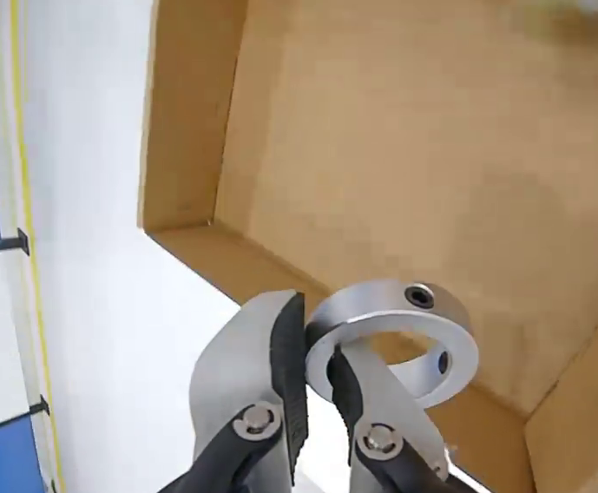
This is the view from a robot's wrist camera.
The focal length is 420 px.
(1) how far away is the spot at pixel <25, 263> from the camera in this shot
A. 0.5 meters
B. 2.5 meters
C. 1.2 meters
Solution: B.
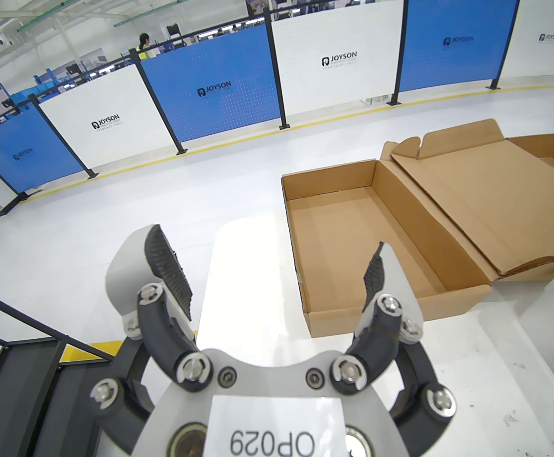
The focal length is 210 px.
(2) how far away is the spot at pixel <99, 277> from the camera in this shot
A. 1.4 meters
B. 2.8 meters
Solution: A.
